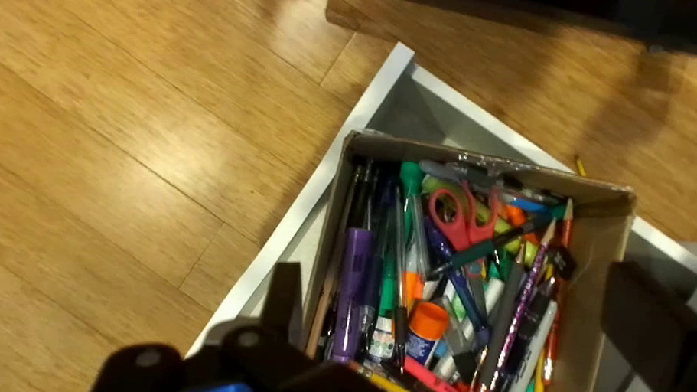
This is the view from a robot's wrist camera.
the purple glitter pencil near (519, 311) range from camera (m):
0.420
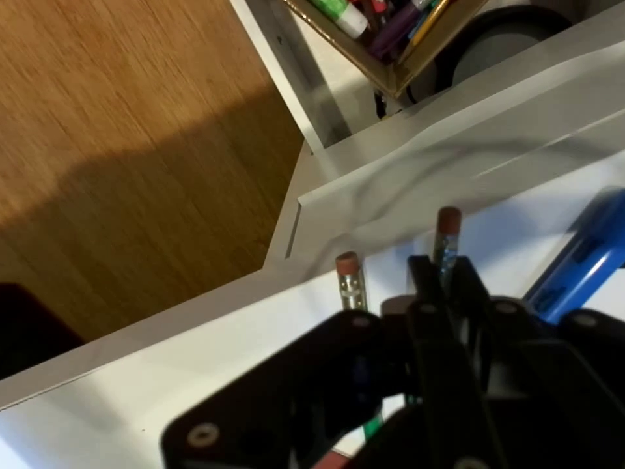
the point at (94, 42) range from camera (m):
0.879
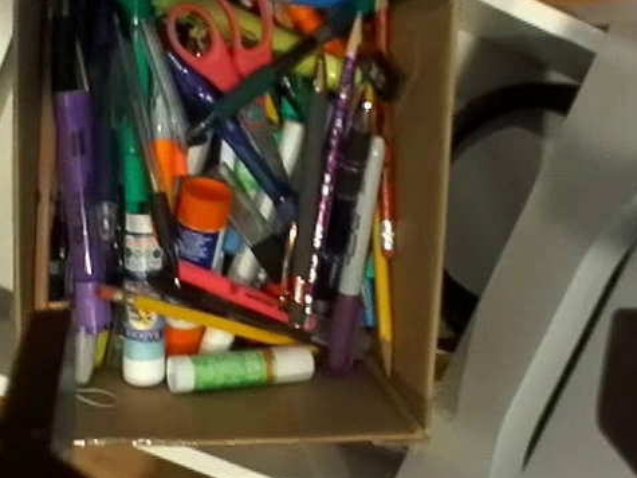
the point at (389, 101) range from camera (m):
0.512
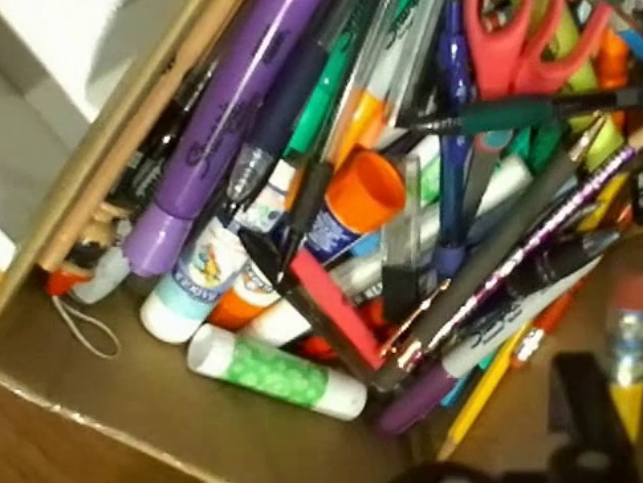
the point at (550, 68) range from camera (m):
0.346
